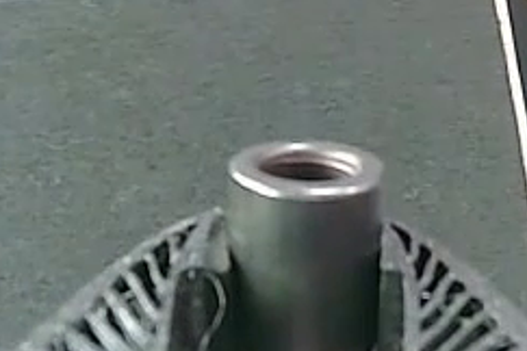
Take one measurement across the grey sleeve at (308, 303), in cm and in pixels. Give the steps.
True span ≈ 1.9 cm
Endpoints: (232, 296), (378, 310)
Span in pixels = √((378 - 232)² + (310 - 296)²) = 147 px
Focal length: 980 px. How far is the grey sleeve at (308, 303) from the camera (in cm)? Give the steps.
Distance = focal length · true span / span in pixels = 980 · 1.9 / 147 = 12.7 cm
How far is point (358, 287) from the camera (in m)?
0.12
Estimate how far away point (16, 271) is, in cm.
27.7
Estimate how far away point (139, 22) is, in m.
0.37
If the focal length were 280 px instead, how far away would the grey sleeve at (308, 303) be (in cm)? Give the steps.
Distance = focal length · true span / span in pixels = 280 · 1.9 / 147 = 3.6 cm
